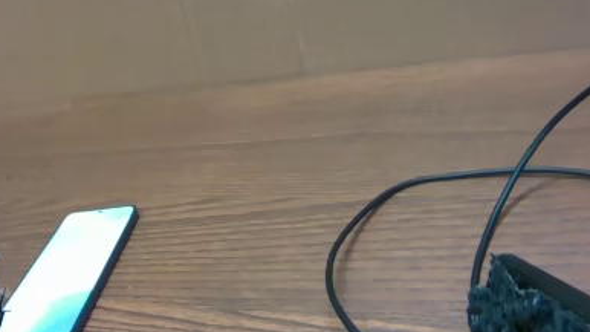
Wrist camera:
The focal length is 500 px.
Identify whether the phone seen at [58, 291] is left or right of the gripper in the image. Format: JSON
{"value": "left"}
Looking through the wrist camera, do I go up or down to face the phone seen at [58, 291] head-on? Format: JSON
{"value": "down"}
